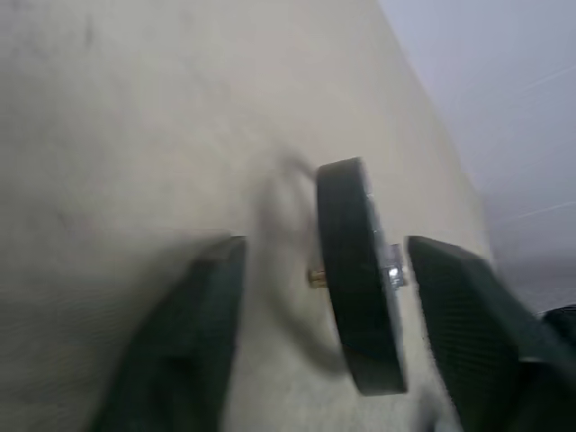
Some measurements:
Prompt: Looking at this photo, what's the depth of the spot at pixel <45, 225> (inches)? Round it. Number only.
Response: 3

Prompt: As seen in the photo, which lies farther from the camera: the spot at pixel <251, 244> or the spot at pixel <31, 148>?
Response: spot at pixel <251, 244>

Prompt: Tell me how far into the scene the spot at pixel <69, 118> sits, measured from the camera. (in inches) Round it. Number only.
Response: 3

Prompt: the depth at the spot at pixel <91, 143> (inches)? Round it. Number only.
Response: 3

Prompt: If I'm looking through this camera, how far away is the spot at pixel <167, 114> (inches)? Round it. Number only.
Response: 4

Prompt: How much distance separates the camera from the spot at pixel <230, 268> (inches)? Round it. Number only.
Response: 4

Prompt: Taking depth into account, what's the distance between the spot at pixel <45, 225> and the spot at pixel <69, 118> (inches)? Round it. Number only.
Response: 1

